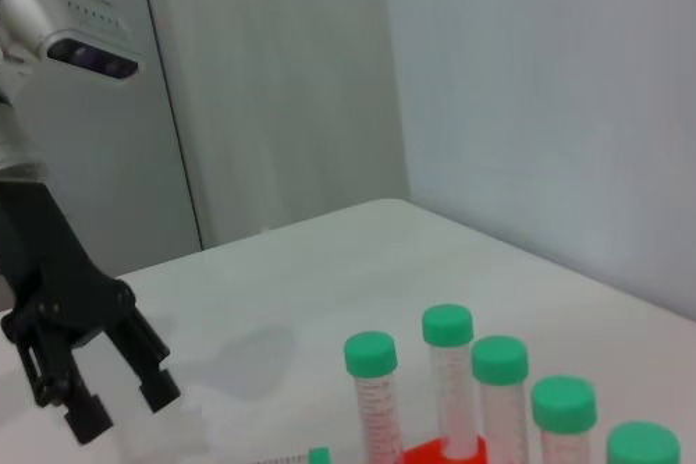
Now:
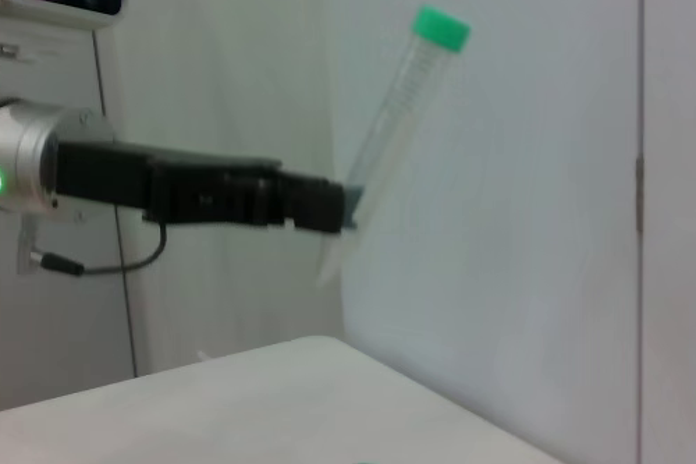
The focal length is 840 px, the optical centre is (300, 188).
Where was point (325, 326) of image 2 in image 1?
[386, 190]
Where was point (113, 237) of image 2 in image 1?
[167, 120]
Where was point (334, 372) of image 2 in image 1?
[401, 231]
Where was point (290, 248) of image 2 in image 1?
[345, 115]
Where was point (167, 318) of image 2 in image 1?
[228, 195]
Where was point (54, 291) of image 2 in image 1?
[116, 177]
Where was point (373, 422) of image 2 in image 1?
[444, 275]
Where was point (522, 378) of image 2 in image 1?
[598, 220]
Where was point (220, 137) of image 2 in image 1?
[265, 5]
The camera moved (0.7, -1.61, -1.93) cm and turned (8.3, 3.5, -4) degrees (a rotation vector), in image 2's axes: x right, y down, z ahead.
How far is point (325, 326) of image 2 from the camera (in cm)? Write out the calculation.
In image 1: (386, 190)
Lens distortion: small
Corrected for the turn = (386, 190) rotated by (-8.3, -3.5, 4) degrees = (330, 317)
Disparity in y = 317 - 326 = -9 px, too small to triangulate
Estimated depth: about 119.8 cm
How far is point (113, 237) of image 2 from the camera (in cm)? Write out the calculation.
In image 1: (167, 120)
Lens distortion: small
Corrected for the turn = (167, 120) rotated by (-8.3, -3.5, 4) degrees = (115, 231)
Disparity in y = 231 - 237 = -6 px, too small to triangulate
Estimated depth: about 207.2 cm
